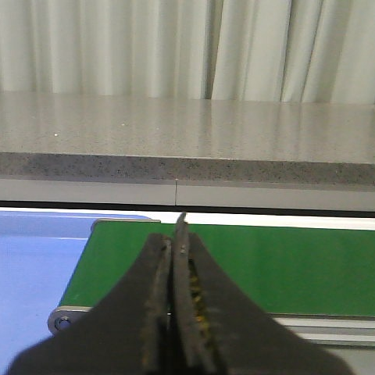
Compare point <17, 54> with point <306, 288>: which one is closer to the camera?
point <306, 288>

Does the green belt at <298, 267> sit beyond the 20 centimeters mark from the camera? Yes or no?
Yes

Okay, how far behind point <302, 321> does point <295, 56> sit, in centimeters?
83.8

Which is farther out, point <86, 79> or point <28, 193>?
point <86, 79>

